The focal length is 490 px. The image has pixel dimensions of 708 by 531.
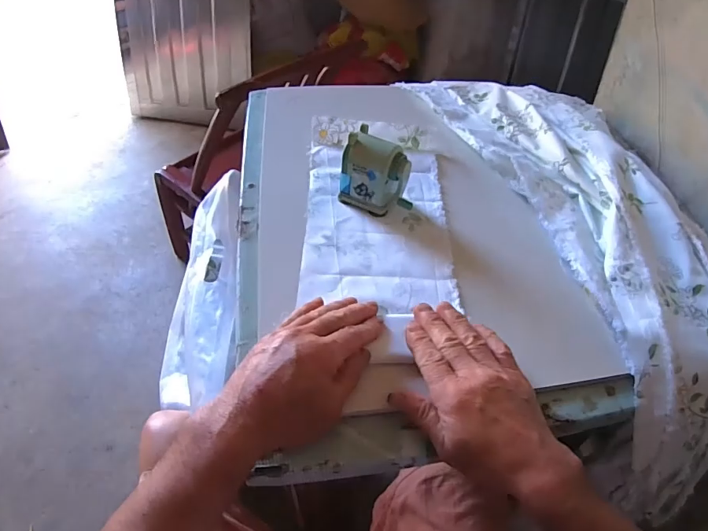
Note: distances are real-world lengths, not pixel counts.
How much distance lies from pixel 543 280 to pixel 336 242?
0.221m

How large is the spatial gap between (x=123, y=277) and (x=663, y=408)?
1.325 m

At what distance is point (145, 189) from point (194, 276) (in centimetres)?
114.2

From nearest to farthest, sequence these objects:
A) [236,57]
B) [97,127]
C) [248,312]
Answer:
[248,312] < [236,57] < [97,127]

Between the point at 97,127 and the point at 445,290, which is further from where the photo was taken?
the point at 97,127

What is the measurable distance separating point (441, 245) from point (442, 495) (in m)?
0.292

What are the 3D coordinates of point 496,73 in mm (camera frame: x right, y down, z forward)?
(530, -756, 1715)

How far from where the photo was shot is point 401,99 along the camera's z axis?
0.747 meters

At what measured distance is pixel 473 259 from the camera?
49.8 cm

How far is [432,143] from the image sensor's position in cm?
64.5

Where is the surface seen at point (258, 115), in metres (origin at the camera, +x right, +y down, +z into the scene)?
(-0.149, -0.230, 0.711)

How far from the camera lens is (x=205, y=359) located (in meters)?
0.512

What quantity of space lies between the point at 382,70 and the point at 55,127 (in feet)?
4.810

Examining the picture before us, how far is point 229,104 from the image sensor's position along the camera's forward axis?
0.843 metres

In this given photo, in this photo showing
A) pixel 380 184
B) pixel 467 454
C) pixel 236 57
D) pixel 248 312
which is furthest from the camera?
pixel 236 57

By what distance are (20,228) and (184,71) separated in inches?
32.69

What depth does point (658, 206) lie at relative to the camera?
1.633 feet

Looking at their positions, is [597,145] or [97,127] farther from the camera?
[97,127]

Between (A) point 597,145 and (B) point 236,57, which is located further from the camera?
(B) point 236,57

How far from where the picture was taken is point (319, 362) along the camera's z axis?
0.340 meters

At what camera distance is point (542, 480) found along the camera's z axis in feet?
0.938

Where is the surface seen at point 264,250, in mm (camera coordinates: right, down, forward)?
(-93, -17, 494)

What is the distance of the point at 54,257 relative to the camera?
51.59 inches
